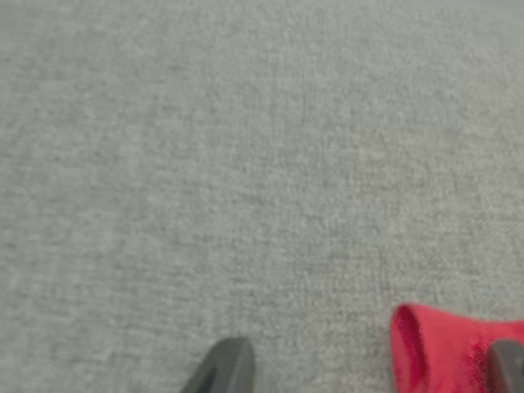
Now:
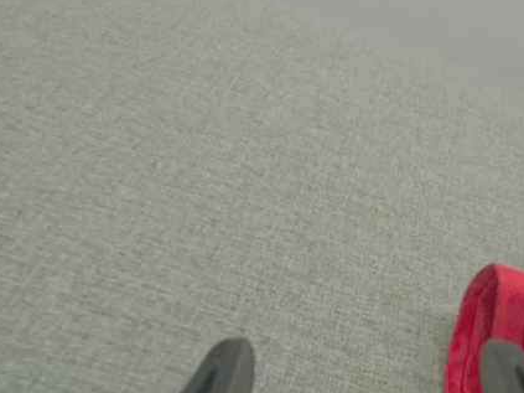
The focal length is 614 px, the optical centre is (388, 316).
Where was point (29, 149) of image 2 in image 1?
out of view
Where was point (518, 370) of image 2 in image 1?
on the gripper
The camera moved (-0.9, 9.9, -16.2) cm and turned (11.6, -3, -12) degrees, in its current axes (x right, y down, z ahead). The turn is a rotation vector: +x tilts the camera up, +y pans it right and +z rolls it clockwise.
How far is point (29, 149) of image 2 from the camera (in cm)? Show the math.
Match in image 1: out of view, so can't triangulate
Depth by eye ≈ 19.4 cm
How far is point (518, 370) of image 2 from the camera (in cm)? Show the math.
Match in image 1: it moves with the camera, so can't triangulate
Depth by eye ≈ 9.6 cm
